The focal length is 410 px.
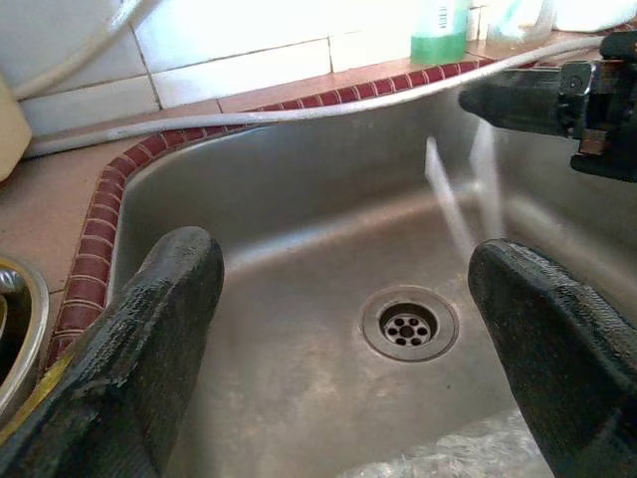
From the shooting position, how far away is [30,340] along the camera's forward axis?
14.1cm

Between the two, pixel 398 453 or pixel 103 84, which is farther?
pixel 103 84

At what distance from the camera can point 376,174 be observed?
1.417ft

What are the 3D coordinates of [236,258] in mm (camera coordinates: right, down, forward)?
(-88, 21, 412)

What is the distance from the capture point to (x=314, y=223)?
436mm

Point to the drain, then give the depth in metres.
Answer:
(408, 324), 0.371 metres

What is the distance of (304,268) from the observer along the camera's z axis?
1.380 ft

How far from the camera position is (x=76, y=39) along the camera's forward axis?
1.184ft

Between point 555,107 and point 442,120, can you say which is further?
point 442,120

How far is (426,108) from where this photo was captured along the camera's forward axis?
400mm

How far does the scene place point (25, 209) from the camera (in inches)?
10.63

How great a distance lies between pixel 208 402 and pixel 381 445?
131 mm

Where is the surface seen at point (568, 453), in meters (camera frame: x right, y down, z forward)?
(0.042, 0.036, 0.067)

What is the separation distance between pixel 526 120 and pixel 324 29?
29.3cm

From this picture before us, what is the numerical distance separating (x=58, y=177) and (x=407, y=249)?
326 millimetres

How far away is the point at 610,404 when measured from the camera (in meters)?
0.06

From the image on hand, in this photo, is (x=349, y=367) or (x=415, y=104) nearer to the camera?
(x=349, y=367)

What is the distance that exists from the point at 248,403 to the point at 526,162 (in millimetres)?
364
